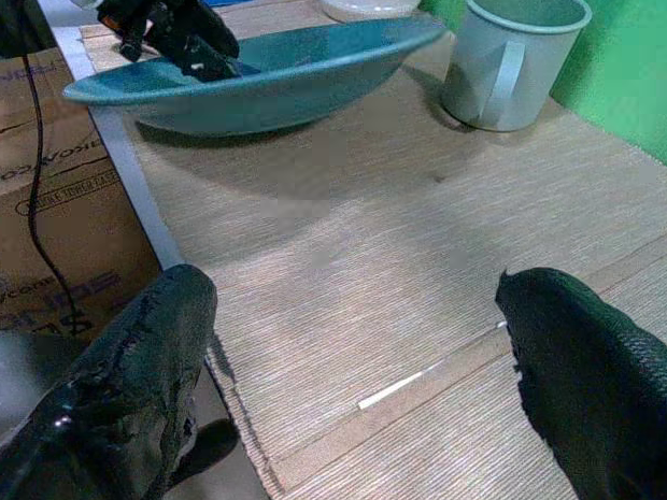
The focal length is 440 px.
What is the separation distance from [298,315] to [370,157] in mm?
133

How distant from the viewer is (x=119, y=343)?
2.62 inches

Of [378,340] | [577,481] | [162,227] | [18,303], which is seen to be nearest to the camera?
[577,481]

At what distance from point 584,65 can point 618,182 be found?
10.2 cm

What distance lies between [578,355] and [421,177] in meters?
0.23

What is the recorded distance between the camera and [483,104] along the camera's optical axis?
30.4 centimetres

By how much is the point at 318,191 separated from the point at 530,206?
137 mm

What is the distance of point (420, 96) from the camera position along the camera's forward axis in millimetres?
353

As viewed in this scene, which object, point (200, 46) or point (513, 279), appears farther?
point (200, 46)

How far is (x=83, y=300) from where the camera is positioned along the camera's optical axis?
68.6 centimetres

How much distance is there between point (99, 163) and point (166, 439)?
566mm

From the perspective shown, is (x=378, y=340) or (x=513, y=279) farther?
(x=378, y=340)

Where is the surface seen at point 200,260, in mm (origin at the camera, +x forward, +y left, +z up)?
(240, 74, -6)

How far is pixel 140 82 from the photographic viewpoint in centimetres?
30.3

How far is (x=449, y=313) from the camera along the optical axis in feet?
0.75

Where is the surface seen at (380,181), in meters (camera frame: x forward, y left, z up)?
(0.287, -0.031, 0.045)

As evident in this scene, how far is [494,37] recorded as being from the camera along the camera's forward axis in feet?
0.91

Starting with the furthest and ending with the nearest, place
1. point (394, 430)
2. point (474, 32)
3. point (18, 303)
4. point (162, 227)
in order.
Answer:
point (18, 303), point (474, 32), point (162, 227), point (394, 430)

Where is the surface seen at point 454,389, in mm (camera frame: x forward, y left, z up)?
(205, -57, -66)

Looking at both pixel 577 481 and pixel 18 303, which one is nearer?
pixel 577 481

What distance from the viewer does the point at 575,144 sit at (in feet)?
1.07

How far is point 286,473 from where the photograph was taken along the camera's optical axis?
0.18 m

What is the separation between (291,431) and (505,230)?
0.17 meters
